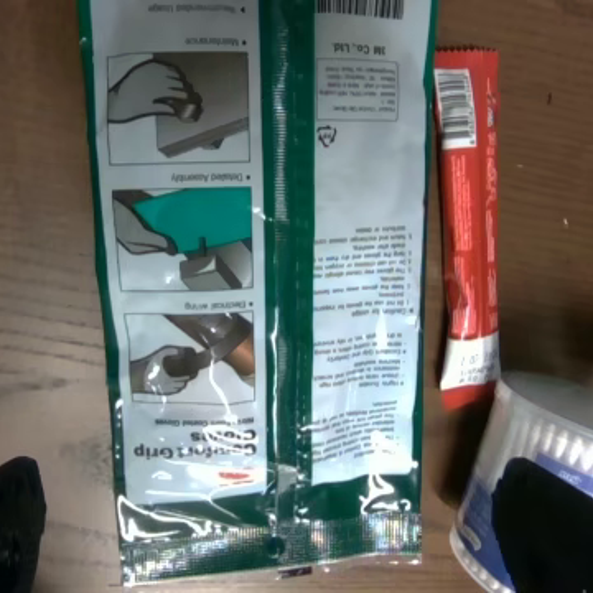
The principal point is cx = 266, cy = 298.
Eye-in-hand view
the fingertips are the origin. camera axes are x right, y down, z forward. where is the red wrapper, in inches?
[3.3, -5.1, 4.9]

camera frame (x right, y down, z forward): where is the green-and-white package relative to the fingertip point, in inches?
[-0.1, -4.2, 3.9]

